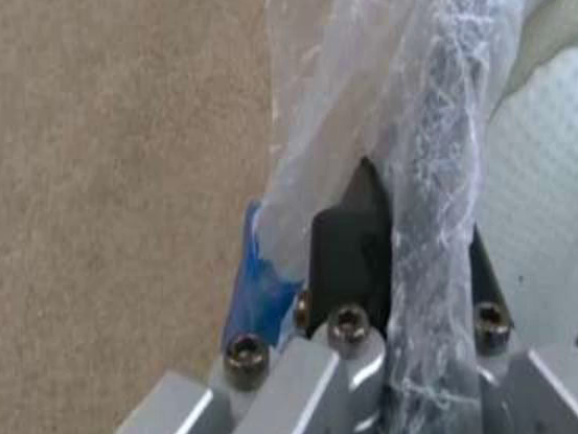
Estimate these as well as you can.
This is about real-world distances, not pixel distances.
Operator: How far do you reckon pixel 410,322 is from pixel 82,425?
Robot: A straight line from pixel 410,322 to pixel 82,425 would be 32.7 centimetres long.
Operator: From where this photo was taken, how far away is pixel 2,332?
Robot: The depth of pixel 2,332 is 38.3 centimetres.
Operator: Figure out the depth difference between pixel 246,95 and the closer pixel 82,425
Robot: How much farther pixel 246,95 is than pixel 82,425 from the camera: 8.6 centimetres.
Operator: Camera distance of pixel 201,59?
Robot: The estimated depth of pixel 201,59 from the camera is 46.1 centimetres.
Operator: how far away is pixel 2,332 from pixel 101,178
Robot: Pixel 101,178 and pixel 2,332 are 10.8 centimetres apart.
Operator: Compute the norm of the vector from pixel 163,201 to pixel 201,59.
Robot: A string stretched from pixel 163,201 to pixel 201,59 would measure 10.7 centimetres.
